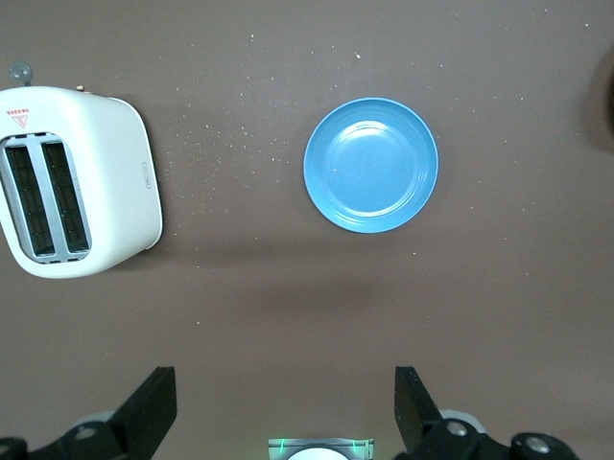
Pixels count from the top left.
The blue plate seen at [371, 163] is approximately 20 cm in width.
